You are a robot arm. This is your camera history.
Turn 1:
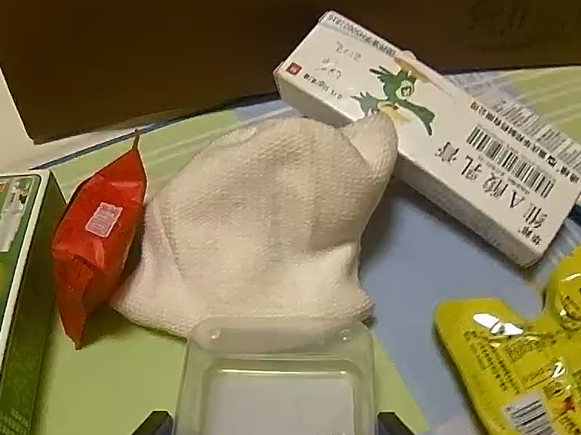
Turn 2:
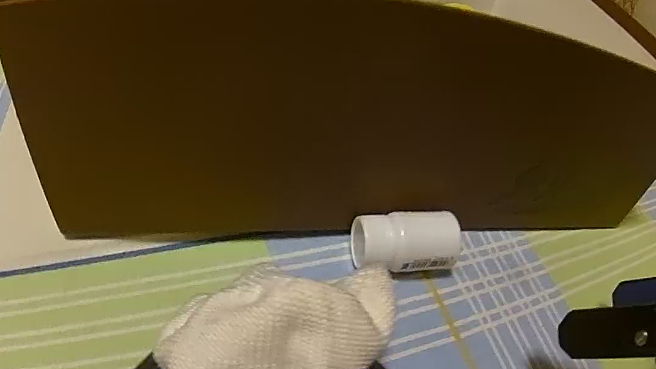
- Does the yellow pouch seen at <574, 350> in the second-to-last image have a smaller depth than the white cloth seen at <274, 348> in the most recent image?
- No.
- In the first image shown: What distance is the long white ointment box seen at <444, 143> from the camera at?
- 8.0 in.
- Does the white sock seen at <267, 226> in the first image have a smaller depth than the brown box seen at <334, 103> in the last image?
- No.
